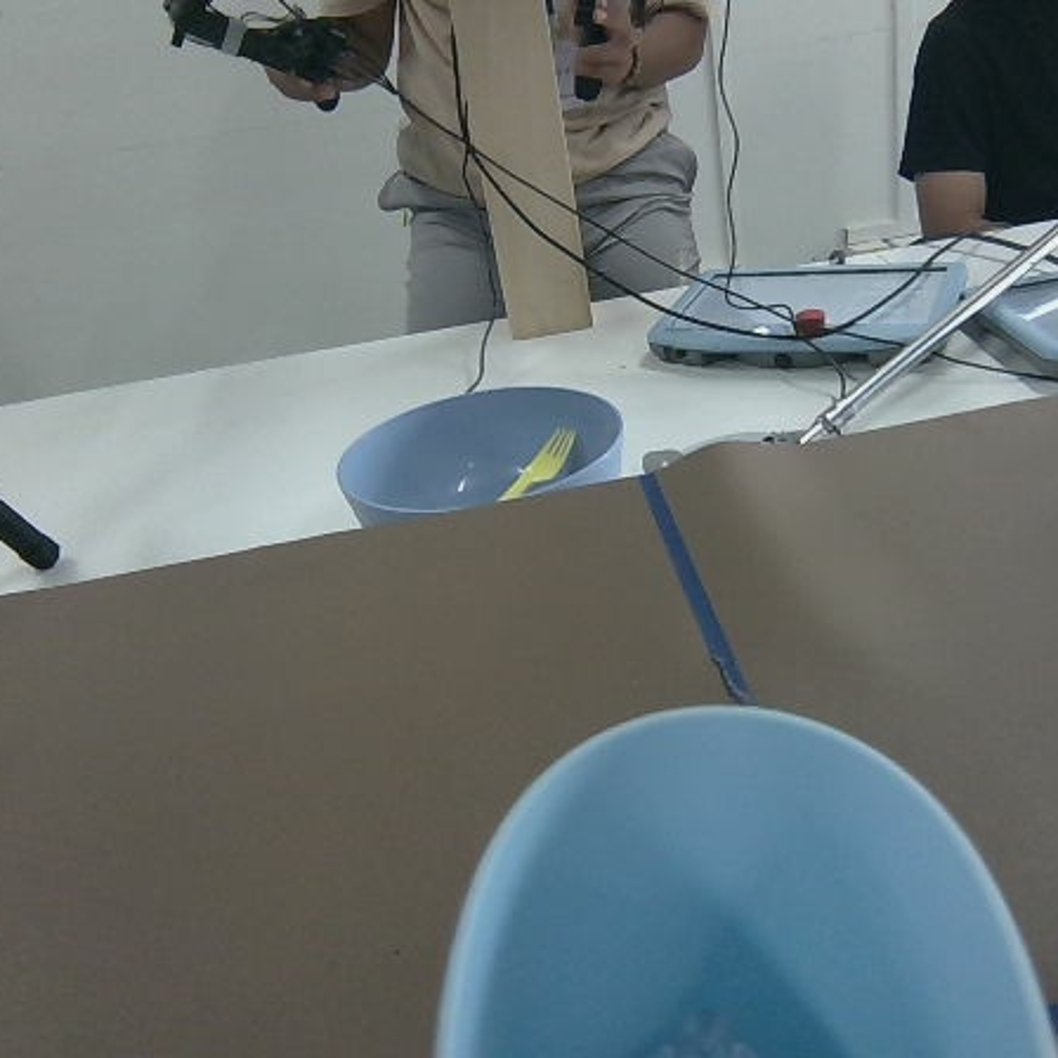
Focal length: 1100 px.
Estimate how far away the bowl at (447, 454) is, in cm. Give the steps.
True span ≈ 19.5 cm
Opposite edges: (339, 475), (620, 421)
Span in the image = √((620 − 339)² + (475 − 421)²) = 286 px
Distance from the camera = focal length × true span / span in the image = 1100 × 19.5 / 286 = 75.0 cm
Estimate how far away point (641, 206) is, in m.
1.483
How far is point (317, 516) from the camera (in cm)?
89.6
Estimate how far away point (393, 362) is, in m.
1.195
